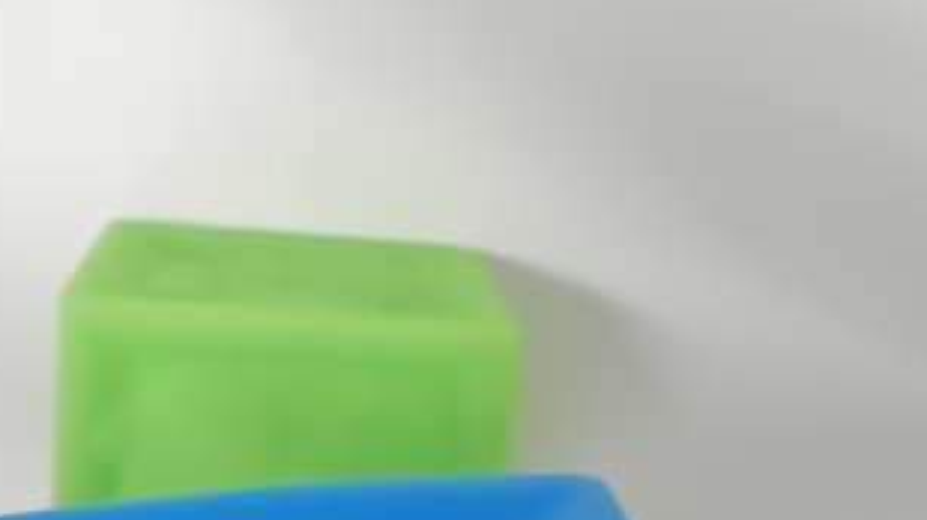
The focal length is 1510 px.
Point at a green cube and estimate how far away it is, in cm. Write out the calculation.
Position in the image: (228, 357)
Edge pixels: (61, 363), (515, 363)
Span in the image = 515 - 61 = 454 px
Physical span ≈ 5.3 cm
Distance = focal length * physical span / span in the image = 1510 * 5.3 / 454 = 17.6 cm
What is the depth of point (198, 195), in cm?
22.2
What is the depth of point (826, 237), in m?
0.223
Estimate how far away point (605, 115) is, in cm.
21.8
